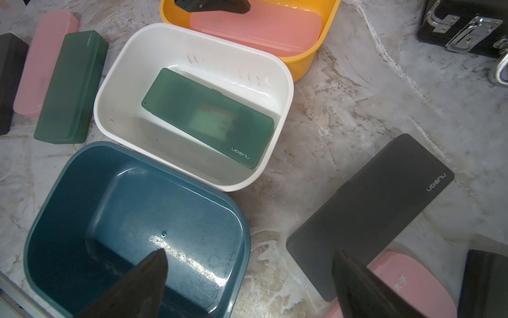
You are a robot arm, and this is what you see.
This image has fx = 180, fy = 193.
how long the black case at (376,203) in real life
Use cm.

19.5

